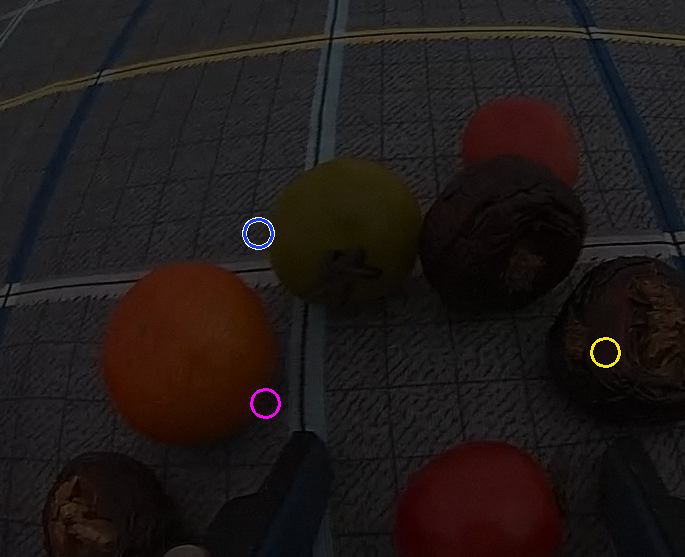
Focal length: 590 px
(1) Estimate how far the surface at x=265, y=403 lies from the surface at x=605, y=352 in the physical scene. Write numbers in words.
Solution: eight centimetres
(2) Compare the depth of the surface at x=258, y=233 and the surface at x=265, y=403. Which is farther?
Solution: the surface at x=258, y=233
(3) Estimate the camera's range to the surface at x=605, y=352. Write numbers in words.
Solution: eleven centimetres
